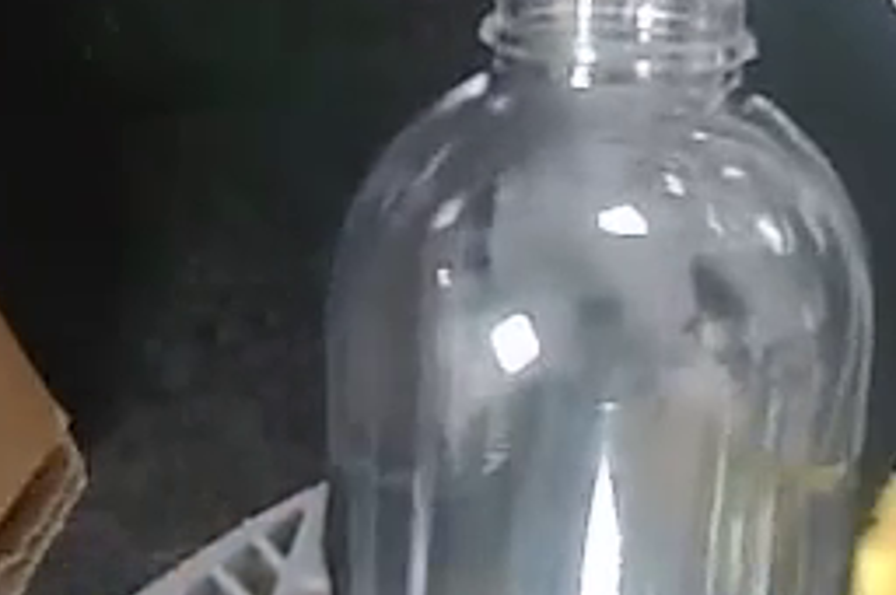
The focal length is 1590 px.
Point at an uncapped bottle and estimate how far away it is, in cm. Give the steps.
Position in the image: (603, 274)
Endpoints: (325, 522), (854, 525)
Size in the image = √((854 − 325)² + (525 − 522)²) = 529 px
Real size ≈ 4.1 cm
Depth = focal length × real size / size in the image = 1590 × 4.1 / 529 = 12.3 cm
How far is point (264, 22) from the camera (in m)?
0.141
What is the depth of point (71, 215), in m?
0.147
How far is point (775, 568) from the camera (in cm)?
11.9
